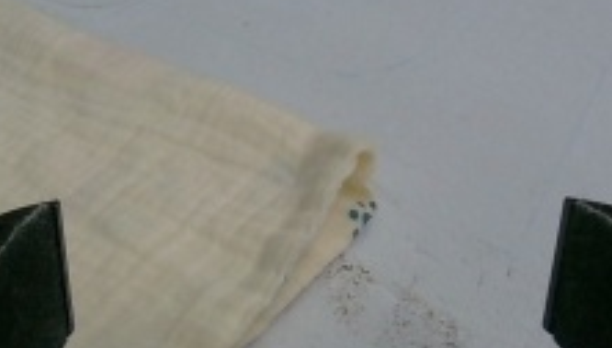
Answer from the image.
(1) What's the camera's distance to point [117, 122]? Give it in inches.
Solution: around 8.9 inches
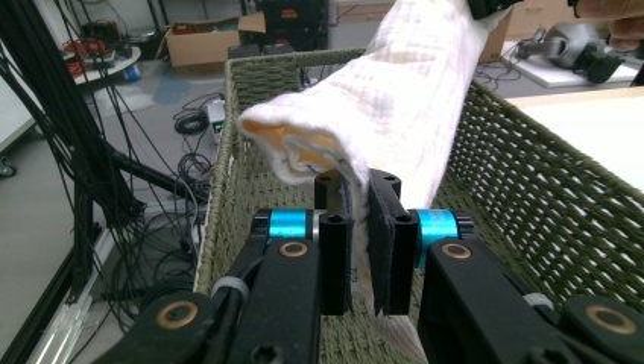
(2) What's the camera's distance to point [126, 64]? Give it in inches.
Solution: around 90.9 inches
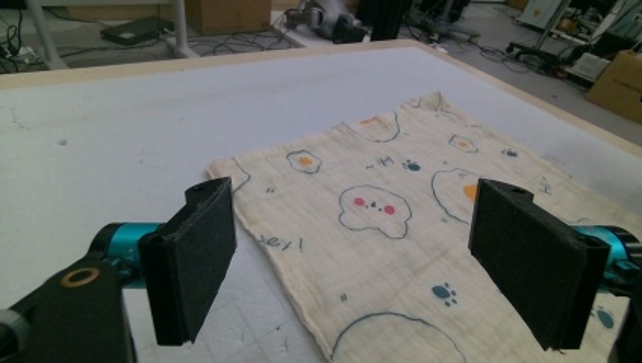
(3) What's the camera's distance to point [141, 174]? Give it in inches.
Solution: around 8.7 inches
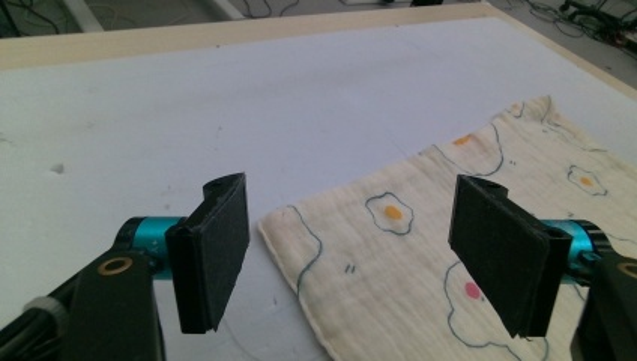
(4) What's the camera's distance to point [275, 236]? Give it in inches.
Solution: around 6.4 inches
